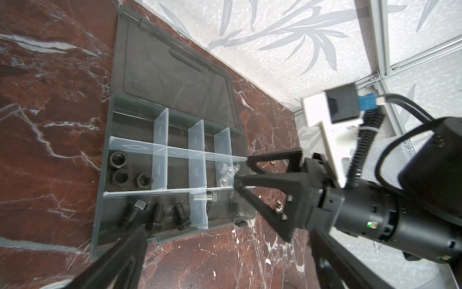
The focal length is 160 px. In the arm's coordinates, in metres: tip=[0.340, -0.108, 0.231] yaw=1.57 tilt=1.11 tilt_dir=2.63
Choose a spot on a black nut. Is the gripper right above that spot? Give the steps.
Black nut: pixel (121, 176)
Going straight down, the gripper lands at: (125, 230)
Offset right in the image ≈ -0.021 m
Offset up in the image ≈ 0.068 m
Image right, in the arm's axes = (cos(yaw), sin(yaw)) = (cos(1.57), sin(1.57)) = (0.001, 1.000)
Image up, in the arm's axes = (-sin(yaw), cos(yaw)) = (-1.000, 0.001)
Move = offset right × image right + offset up × image up = -0.021 × (0.001, 1.000) + 0.068 × (-1.000, 0.001) = (-0.068, -0.021) m
Target = tip + move = (0.340, -0.108) + (-0.068, -0.021) = (0.272, -0.129) m
Length of the move = √((-0.068)² + (-0.021)²) = 0.071 m
Lined up (within 0.02 m)? 0.071 ≥ 0.02, so no
